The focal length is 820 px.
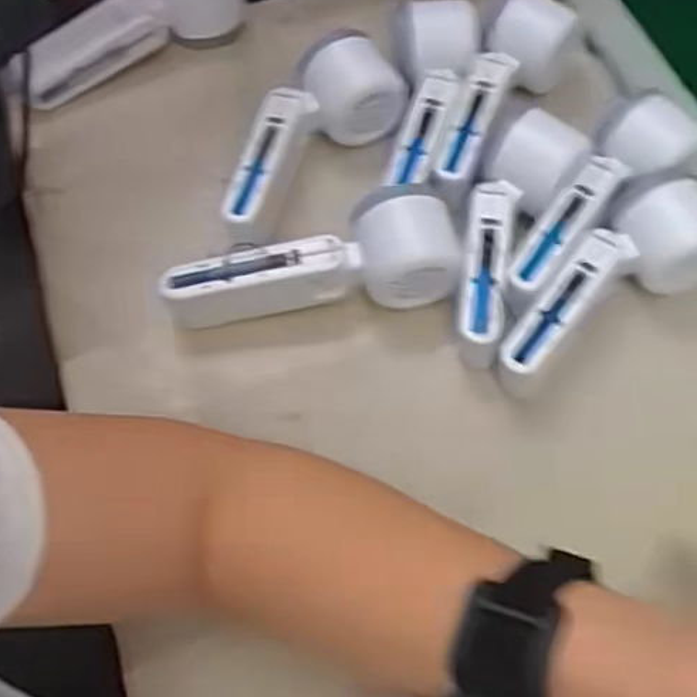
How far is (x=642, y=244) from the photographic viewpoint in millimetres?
465

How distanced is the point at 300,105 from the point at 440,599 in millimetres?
327

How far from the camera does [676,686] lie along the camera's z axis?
0.821 feet

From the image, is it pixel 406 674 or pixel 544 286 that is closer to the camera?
pixel 406 674

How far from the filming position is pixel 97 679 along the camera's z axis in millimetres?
497

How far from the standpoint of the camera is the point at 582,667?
270 millimetres

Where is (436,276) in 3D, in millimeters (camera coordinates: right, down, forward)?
(49, -40, 454)

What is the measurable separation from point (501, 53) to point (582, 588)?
360 millimetres

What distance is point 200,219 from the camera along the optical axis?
524 millimetres

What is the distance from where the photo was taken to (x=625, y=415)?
458 mm

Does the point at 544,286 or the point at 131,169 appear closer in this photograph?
the point at 544,286

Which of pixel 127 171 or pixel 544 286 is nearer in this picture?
pixel 544 286

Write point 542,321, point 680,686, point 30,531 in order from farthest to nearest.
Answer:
point 542,321
point 30,531
point 680,686

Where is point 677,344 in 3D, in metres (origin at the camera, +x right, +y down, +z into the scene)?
(0.189, -0.002, 0.464)

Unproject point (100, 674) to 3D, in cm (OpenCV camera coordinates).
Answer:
(-14.4, 18.9, 49.7)

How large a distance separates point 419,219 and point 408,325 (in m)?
0.063

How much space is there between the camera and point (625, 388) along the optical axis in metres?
0.463

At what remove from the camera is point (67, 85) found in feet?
1.808

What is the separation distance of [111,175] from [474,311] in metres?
0.257

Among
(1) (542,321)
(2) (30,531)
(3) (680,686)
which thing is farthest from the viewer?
(1) (542,321)

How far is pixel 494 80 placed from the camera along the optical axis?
1.683 ft

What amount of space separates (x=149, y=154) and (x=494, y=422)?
28.4 centimetres

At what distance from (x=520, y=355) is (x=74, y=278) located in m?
0.271
